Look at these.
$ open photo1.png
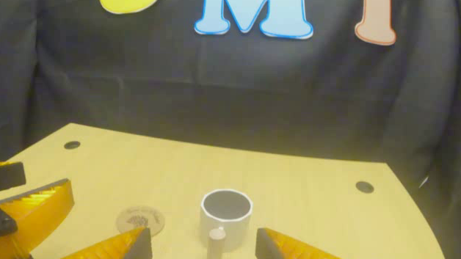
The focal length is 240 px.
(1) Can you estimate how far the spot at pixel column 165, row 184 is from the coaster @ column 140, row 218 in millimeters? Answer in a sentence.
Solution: In the real scene, the coaster @ column 140, row 218 and the spot at pixel column 165, row 184 are separated by 130 mm, point to point.
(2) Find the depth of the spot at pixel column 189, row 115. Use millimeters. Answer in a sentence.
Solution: The spot at pixel column 189, row 115 is at a depth of 819 mm.
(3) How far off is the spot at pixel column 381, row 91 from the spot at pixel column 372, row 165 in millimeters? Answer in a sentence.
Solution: Measured in 3D, the distance from the spot at pixel column 372, row 165 to the spot at pixel column 381, row 91 is 272 mm.
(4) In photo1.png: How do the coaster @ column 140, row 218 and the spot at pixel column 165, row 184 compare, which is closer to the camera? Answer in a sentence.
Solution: Comparing the coaster @ column 140, row 218 and the spot at pixel column 165, row 184, the smaller distance from the camera belongs to the coaster @ column 140, row 218.
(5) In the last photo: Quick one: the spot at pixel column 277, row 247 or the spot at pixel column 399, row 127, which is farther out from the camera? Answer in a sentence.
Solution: Given the spot at pixel column 399, row 127 and the spot at pixel column 277, row 247, the farther one from the lens is the spot at pixel column 399, row 127.
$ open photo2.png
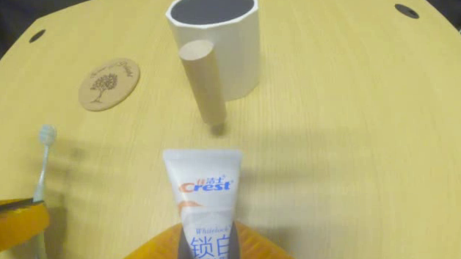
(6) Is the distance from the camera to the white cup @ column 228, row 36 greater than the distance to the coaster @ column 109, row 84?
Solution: no
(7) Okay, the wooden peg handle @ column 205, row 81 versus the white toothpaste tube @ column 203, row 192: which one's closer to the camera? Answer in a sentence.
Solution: The wooden peg handle @ column 205, row 81 and the white toothpaste tube @ column 203, row 192 differ in depth, and the closer of them is the white toothpaste tube.
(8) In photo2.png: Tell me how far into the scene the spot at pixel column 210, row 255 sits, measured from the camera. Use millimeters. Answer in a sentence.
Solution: The picture puts the spot at pixel column 210, row 255 at a depth of 119 mm.
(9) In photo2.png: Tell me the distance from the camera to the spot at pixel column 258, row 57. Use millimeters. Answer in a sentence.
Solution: Relative to the camera, the spot at pixel column 258, row 57 sits at a depth of 218 mm.
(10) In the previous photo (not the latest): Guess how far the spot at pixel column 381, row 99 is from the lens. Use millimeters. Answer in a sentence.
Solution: Measured from the camera, the spot at pixel column 381, row 99 is 664 mm away.
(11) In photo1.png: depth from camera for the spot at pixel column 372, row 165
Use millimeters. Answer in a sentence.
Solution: From where the picture was taken, the spot at pixel column 372, row 165 is about 665 mm away.
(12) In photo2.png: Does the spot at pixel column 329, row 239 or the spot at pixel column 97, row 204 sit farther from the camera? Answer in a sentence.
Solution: Seen from the camera, of the spot at pixel column 329, row 239 and the spot at pixel column 97, row 204 the further one is the spot at pixel column 97, row 204.
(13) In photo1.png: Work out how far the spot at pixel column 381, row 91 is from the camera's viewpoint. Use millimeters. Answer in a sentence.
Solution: The scene depth at the spot at pixel column 381, row 91 is 655 mm.
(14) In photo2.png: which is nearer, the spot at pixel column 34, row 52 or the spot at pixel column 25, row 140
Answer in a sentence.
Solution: Looking at the spot at pixel column 34, row 52 and the spot at pixel column 25, row 140, the camera sits closer to the spot at pixel column 25, row 140.
